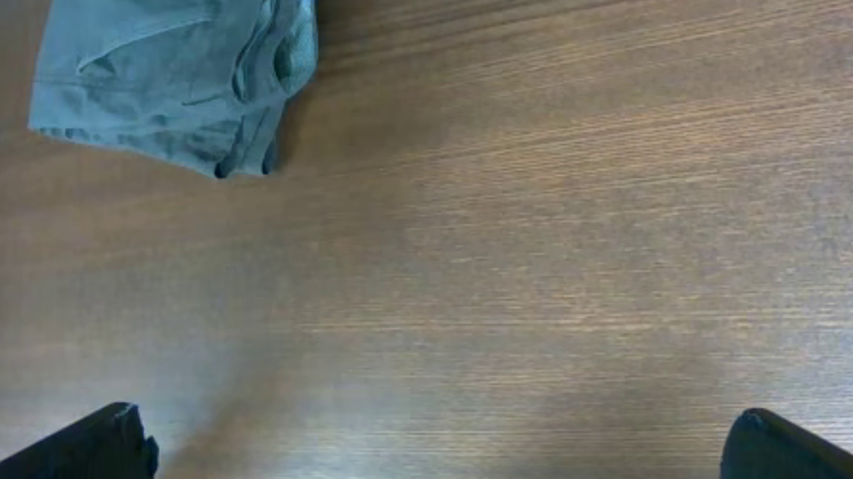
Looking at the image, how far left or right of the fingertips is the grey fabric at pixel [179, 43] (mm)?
183 millimetres to the left
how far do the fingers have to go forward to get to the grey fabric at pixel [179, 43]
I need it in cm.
37.3 centimetres
